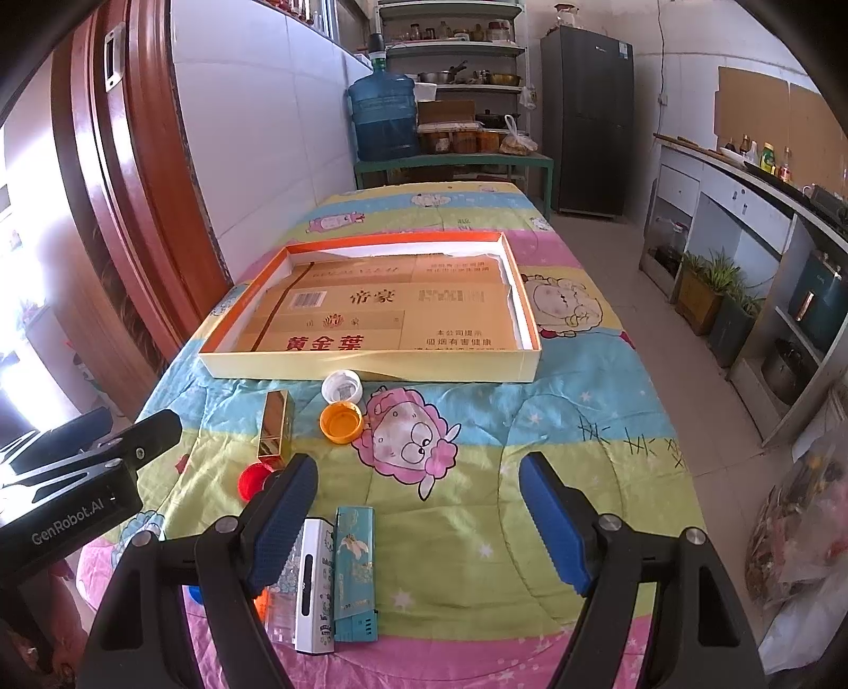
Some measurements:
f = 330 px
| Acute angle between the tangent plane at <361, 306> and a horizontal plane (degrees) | 6 |
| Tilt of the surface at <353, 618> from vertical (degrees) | 85 |
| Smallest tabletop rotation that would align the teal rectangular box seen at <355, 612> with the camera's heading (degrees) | 0 |
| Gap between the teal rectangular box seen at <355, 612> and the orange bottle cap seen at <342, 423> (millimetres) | 51 |
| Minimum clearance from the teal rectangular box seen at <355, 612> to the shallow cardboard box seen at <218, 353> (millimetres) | 104 |
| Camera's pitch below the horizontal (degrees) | 40 |
